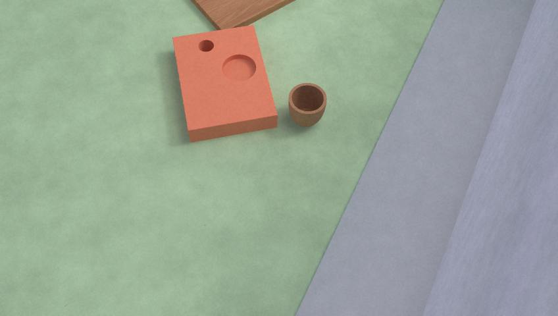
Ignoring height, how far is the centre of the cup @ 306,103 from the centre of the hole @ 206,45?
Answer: Approx. 19.5 centimetres.
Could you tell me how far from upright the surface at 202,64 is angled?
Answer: Approx. 90 deg.
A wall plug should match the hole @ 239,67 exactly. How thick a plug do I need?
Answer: Approx. 5.4 centimetres.
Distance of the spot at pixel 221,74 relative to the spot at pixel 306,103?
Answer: Approx. 14.0 centimetres.
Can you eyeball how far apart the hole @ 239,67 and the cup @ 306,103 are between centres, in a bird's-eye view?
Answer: Approx. 12.6 centimetres.
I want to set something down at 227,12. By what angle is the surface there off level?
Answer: Approx. 0 deg.
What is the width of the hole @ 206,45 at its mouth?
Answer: Approx. 2.5 centimetres.
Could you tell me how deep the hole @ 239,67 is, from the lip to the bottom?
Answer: Approx. 1.0 centimetres.
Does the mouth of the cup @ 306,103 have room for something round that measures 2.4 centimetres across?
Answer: Yes.
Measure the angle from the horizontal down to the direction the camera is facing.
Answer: Approx. 60 deg.
